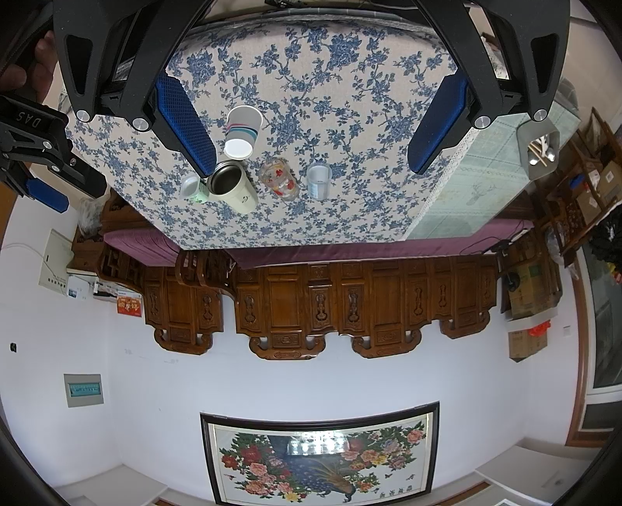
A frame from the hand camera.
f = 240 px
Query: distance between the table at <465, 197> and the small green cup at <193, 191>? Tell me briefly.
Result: Approximately 2.7 feet.
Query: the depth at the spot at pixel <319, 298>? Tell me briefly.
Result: 5.2 feet from the camera.
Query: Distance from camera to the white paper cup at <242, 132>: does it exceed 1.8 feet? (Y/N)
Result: N
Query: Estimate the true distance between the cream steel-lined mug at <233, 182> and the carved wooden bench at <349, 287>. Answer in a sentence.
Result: I'd say 4.1 feet.
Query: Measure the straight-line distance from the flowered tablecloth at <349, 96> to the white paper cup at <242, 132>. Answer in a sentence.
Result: That's roughly 0.6 feet.
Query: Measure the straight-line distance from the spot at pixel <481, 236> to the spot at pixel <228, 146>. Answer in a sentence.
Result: It comes to 5.0 feet.
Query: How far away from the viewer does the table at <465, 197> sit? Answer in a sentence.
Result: It's about 2.2 feet away.
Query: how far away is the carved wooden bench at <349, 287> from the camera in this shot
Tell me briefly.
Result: Roughly 5.2 feet.
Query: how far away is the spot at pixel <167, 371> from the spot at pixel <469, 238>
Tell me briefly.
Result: Best guess: 7.8 feet.
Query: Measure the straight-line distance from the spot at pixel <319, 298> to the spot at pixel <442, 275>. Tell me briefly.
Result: Around 3.1 feet, point to point.
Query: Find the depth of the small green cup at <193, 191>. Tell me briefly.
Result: 1.7 feet from the camera.
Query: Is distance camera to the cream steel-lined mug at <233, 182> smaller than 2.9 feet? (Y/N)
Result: Y
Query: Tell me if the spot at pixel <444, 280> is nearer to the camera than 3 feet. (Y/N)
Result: N
